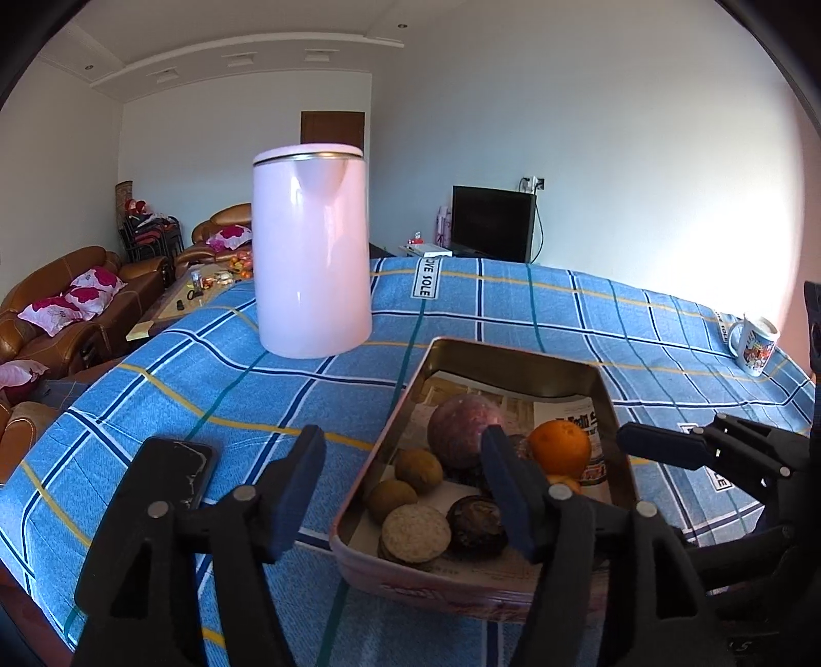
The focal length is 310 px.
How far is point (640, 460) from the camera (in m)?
0.188
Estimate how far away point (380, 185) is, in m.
3.604
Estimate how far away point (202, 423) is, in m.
0.219
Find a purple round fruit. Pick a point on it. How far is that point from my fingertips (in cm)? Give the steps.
Where the fingertips would meet: at (401, 432), depth ≈ 13.1 cm
Purple round fruit: at (457, 425), depth ≈ 17.9 cm
Forward = object depth - fingertip depth = 17.9 - 13.1 = 4.8 cm
Right of the fingertips ≈ 3.3 cm
Down from the fingertips ≈ 0.9 cm
Distance = √(forward² + right² + down²) = √(4.8² + 3.3² + 0.9²) = 5.9 cm
